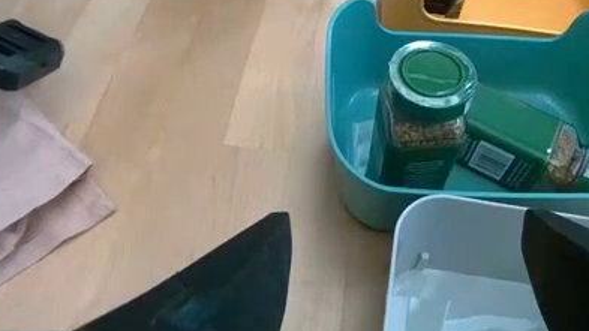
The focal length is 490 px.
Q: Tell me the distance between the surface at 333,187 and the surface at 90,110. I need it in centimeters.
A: about 18.2cm
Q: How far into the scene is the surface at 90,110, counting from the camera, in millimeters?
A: about 362mm
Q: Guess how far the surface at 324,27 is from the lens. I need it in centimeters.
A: about 40.8cm
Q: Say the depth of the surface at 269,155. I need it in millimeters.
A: about 340mm
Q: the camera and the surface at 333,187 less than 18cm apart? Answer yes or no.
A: no
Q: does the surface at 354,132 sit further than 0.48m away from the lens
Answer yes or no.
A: no
